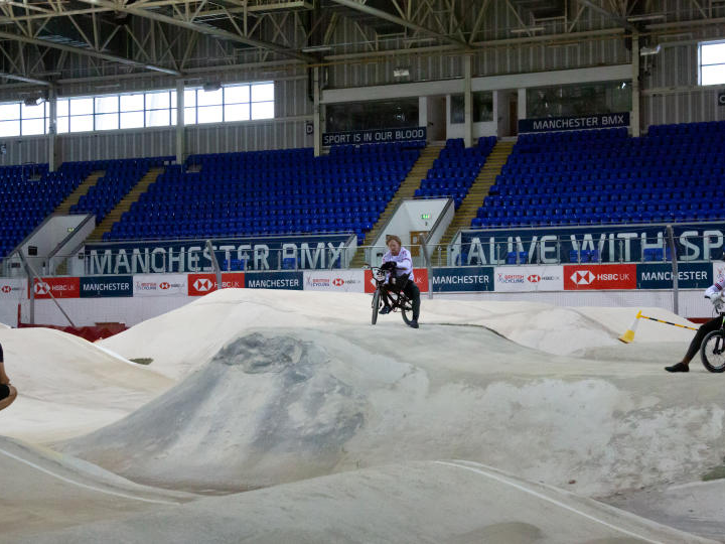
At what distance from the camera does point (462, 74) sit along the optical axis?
42.7 meters

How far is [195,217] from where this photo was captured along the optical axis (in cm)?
4259

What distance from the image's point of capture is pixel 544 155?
1587 inches

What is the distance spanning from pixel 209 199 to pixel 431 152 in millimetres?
9504

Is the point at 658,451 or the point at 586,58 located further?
the point at 586,58

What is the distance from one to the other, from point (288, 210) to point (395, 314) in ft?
50.1

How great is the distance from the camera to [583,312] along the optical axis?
83.0ft

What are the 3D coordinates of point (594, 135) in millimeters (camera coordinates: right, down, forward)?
(9150, -5380, 40720)

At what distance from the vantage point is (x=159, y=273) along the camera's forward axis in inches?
1337

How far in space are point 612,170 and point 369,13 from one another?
10856mm

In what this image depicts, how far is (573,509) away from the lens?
28.8 ft

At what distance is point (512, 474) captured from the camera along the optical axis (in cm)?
990

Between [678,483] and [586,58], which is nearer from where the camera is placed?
[678,483]

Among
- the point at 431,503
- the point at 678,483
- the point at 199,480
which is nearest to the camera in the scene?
the point at 431,503

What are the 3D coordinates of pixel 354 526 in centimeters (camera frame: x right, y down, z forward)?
(-5, 183, 750)

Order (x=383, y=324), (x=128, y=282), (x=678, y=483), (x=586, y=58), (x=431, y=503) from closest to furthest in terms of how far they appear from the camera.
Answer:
(x=431, y=503) → (x=678, y=483) → (x=383, y=324) → (x=128, y=282) → (x=586, y=58)

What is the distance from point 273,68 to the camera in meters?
46.1

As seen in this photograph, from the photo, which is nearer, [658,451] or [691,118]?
[658,451]

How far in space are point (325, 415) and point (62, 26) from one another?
32.5 m

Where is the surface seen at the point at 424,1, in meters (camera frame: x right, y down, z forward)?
(2.34, -10.22, 39.23)

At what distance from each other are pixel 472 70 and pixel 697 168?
1053cm

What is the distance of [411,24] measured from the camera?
1470 inches

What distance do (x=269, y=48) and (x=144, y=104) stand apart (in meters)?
9.27
